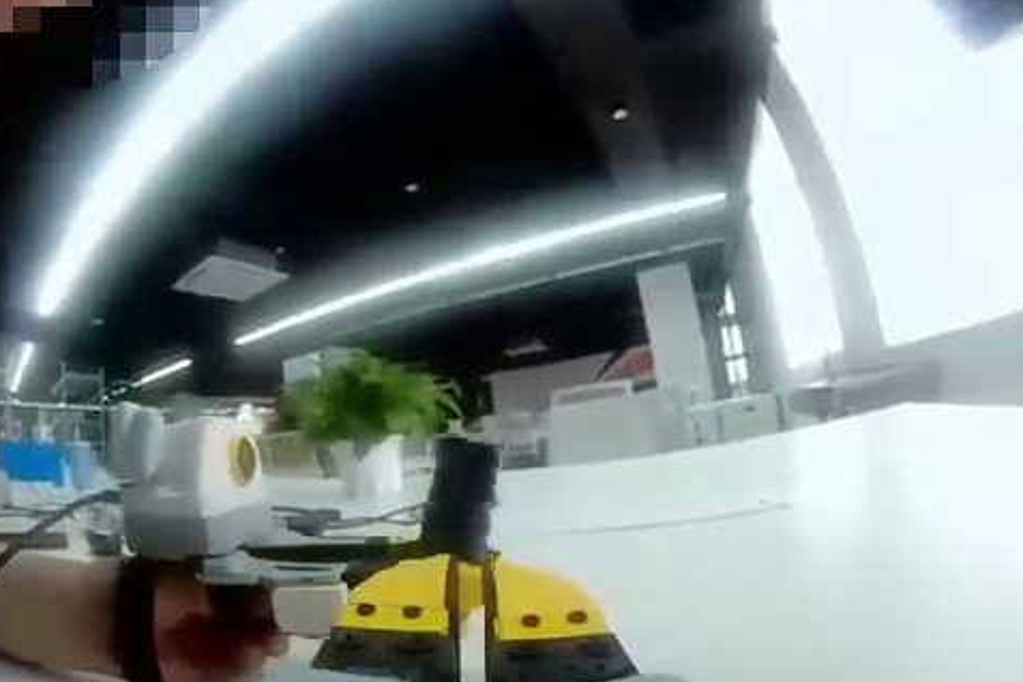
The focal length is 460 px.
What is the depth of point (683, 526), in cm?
39.2
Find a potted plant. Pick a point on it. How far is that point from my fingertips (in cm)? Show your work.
Where the fingertips would meet: pixel (528, 532), depth ≈ 12.8 cm
Potted plant: pixel (354, 410), depth ≈ 91.2 cm
Forward = object depth − fingertip depth = 91.2 − 12.8 = 78.4 cm
Right of the fingertips ≈ -29.3 cm
Down from the fingertips ≈ 7.8 cm
Straight-line distance = √(forward² + right² + down²) = √(78.4² + (-29.3)² + 7.8²) = 84.1 cm
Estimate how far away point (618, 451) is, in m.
1.39
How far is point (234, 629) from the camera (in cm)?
14.3
